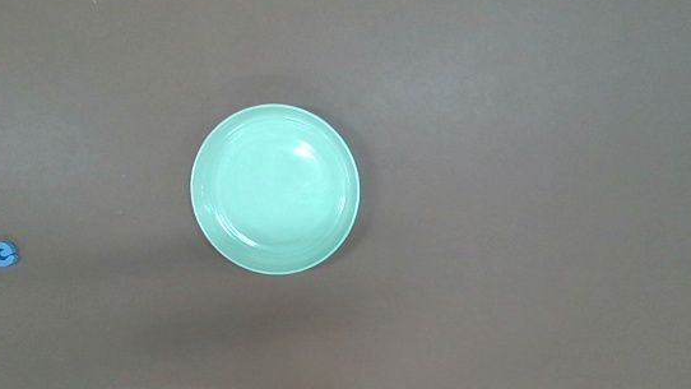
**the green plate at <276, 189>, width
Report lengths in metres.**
0.199 metres

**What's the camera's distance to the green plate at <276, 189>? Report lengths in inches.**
23.4 inches

